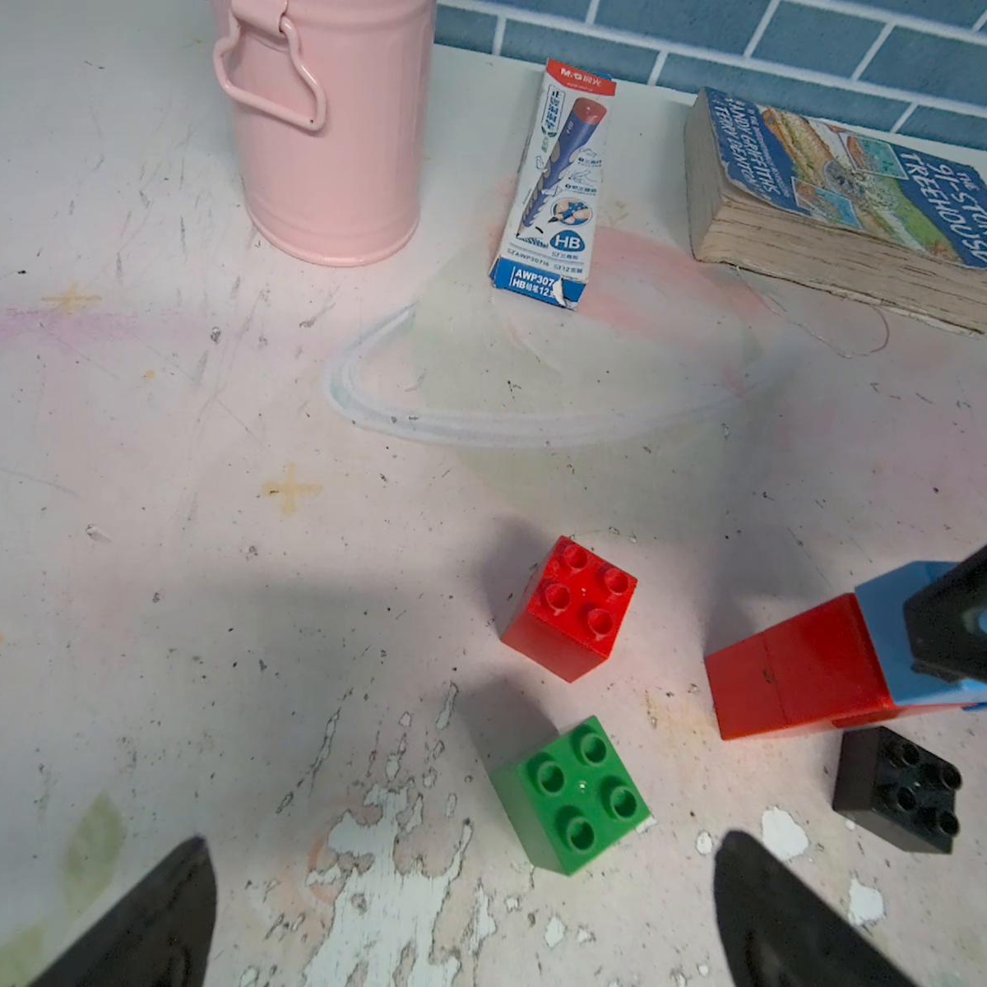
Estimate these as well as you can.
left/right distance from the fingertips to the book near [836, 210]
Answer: 213 millimeters right
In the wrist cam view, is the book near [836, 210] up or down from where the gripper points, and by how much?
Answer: 96 millimeters up
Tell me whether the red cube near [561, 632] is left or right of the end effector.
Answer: right
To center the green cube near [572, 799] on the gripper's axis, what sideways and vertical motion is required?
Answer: 33 millimeters right, 56 millimeters down
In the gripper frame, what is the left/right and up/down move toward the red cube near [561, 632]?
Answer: 33 millimeters right, 28 millimeters down
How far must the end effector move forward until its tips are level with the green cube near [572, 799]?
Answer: about 53 millimeters
